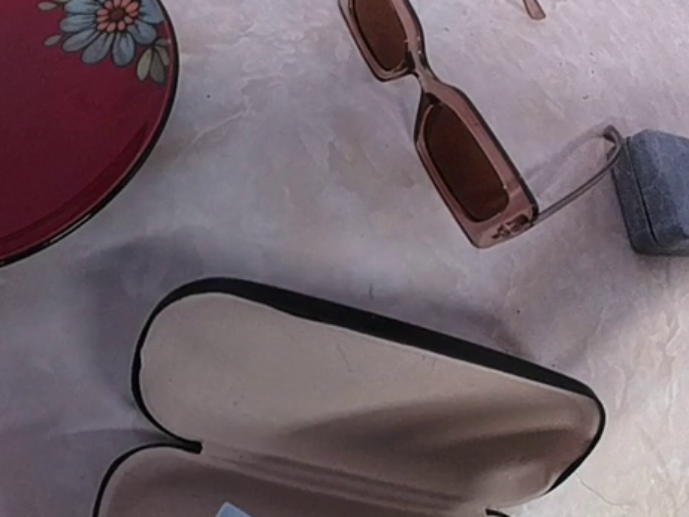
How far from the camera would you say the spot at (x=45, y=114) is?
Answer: Approximately 17.0 cm.
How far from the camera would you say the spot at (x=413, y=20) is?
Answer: Approximately 19.5 cm.
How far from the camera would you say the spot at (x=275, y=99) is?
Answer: Approximately 21.4 cm.
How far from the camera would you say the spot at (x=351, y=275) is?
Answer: Approximately 20.0 cm.
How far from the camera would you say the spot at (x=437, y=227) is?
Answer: Approximately 22.1 cm.
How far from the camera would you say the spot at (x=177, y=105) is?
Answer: Approximately 19.7 cm.
